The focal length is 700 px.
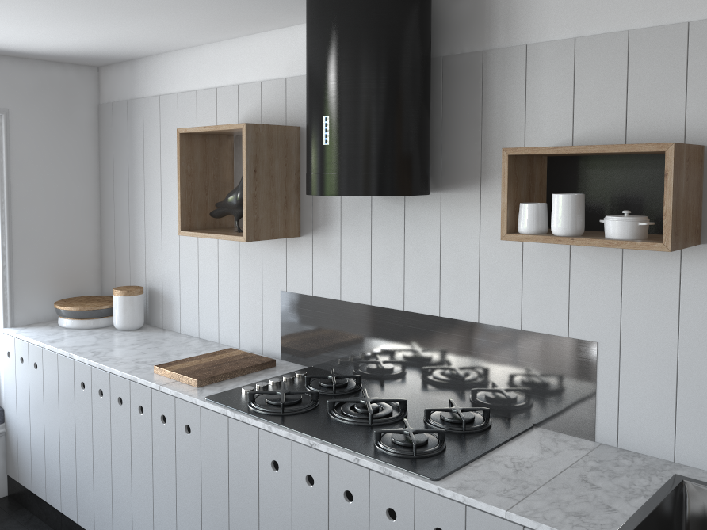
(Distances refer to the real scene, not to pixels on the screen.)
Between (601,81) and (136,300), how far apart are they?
96.3 inches

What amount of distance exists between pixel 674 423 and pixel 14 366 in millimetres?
2982

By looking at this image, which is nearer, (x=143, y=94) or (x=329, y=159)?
(x=329, y=159)

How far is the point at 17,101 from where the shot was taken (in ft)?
11.4

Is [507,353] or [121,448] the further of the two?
[121,448]

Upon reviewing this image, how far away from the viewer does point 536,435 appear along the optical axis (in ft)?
7.22

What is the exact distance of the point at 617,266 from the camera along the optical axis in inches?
80.9

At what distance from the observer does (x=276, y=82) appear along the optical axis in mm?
2886

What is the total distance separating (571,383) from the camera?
7.16 feet

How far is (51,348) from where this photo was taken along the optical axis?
3.20 meters

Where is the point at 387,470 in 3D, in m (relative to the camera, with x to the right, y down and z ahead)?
(0.09, 0.55, 1.94)

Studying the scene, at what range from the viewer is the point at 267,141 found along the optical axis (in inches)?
106

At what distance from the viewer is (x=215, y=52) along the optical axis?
314cm

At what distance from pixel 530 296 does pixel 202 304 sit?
1.70 meters

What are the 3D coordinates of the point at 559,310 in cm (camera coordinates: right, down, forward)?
(62, 13, 218)

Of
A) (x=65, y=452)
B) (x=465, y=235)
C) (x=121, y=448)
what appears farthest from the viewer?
(x=65, y=452)

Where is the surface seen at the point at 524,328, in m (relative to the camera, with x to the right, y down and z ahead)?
(0.54, 0.20, 2.27)

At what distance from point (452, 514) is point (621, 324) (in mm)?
733

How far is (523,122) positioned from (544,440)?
966 mm

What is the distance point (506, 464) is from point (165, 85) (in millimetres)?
2446

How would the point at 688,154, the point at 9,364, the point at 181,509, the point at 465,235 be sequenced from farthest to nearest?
1. the point at 9,364
2. the point at 181,509
3. the point at 465,235
4. the point at 688,154

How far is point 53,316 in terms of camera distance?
12.3 feet
